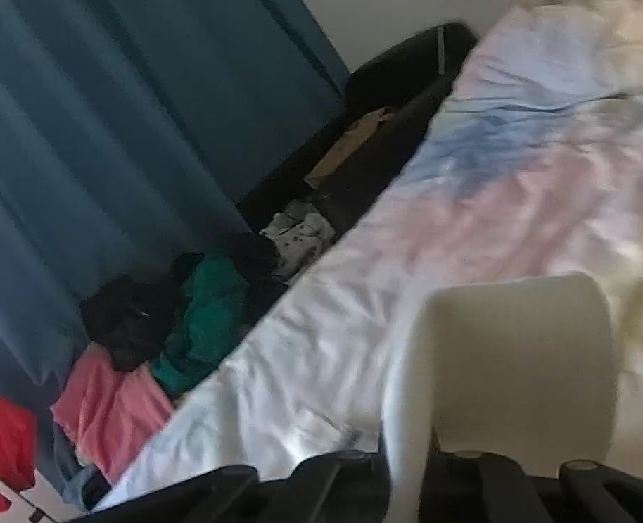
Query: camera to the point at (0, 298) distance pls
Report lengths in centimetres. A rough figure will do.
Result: 130
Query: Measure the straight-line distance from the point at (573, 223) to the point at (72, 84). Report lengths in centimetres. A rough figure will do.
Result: 147
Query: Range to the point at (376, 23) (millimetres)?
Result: 1611
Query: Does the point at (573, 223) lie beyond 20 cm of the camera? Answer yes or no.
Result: Yes.
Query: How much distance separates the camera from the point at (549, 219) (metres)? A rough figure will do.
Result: 0.47
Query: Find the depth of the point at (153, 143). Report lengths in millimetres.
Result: 1542
